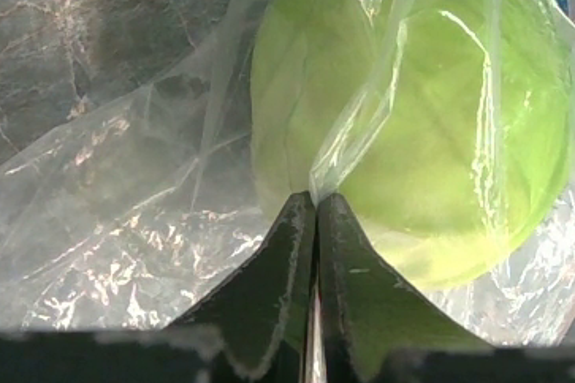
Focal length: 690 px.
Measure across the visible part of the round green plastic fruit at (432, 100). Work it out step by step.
Real size ~ 7.9 cm
Endpoints: (267, 12), (567, 173)
Apparent size = sqrt((567 - 267)**2 + (173 - 12)**2) = 340 px
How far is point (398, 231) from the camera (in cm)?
14.3
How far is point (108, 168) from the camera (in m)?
0.187
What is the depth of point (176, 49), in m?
0.192
